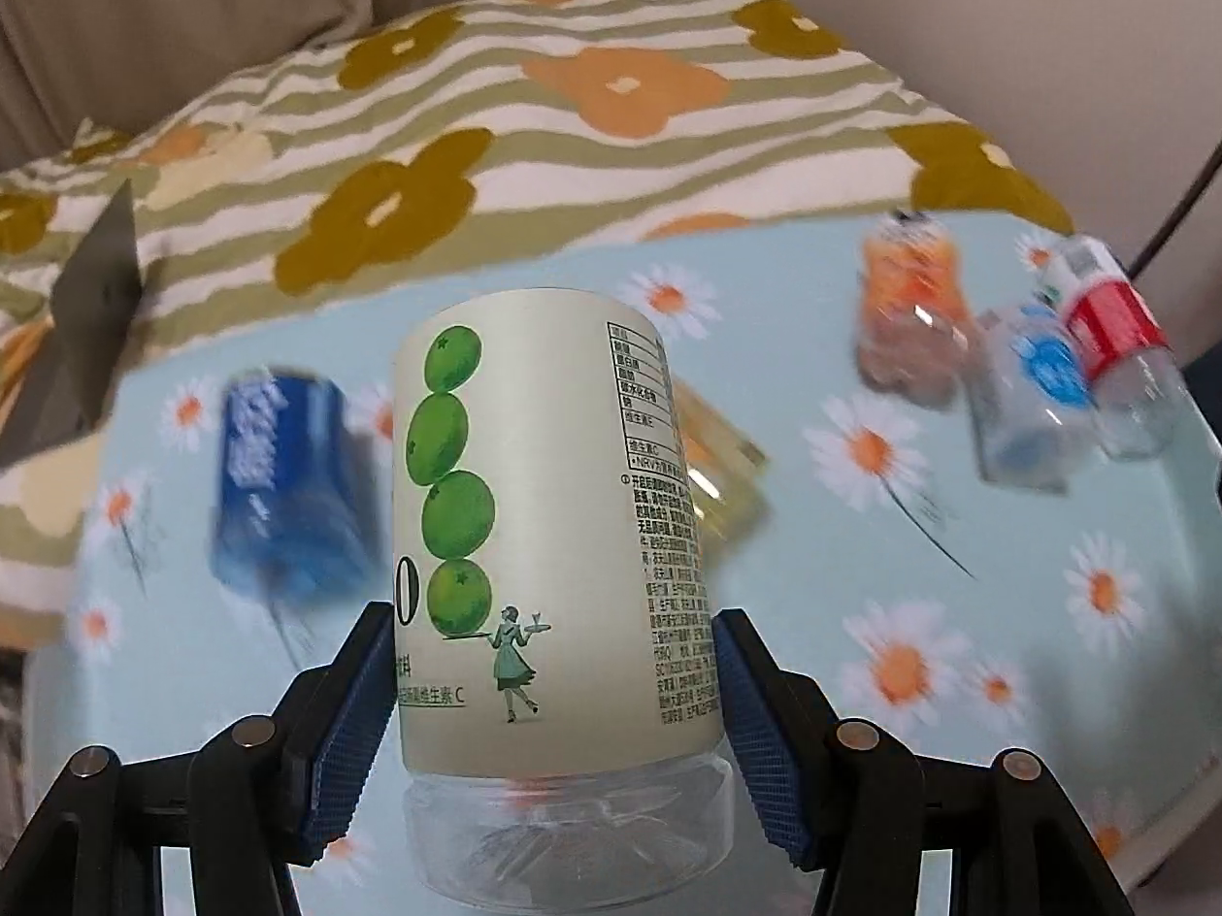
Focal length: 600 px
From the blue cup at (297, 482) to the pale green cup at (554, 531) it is 16.2 cm.
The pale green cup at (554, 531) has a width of 5.3 cm.
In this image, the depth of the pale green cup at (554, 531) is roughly 9.0 cm.
